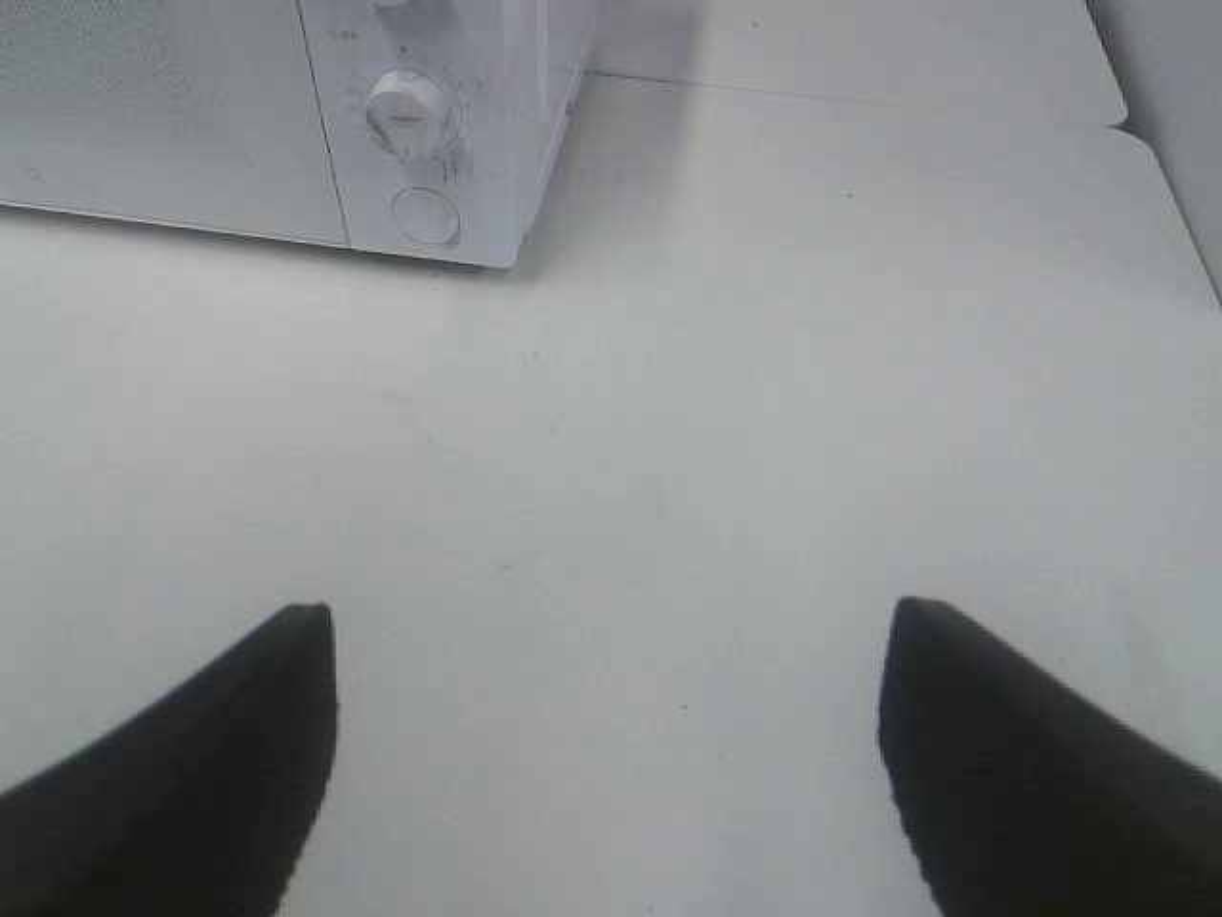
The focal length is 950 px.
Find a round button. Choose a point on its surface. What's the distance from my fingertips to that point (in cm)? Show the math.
Where the fingertips would meet: pixel (612, 670), depth: about 12.0 cm
Round button: pixel (426, 214), depth: about 50.1 cm
Forward = object depth - fingertip depth = 50.1 - 12.0 = 38.1 cm
Right of the fingertips: about -9.7 cm
Down from the fingertips: about -14.0 cm
Total distance = sqrt(forward^2 + right^2 + down^2) = sqrt(38.1^2 + (-9.7)^2 + (-14.0)^2) = 41.7 cm
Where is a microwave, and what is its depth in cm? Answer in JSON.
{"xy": [367, 125], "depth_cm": 44.6}
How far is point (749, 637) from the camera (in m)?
0.397
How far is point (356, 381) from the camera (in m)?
0.484
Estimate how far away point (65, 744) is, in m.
0.359
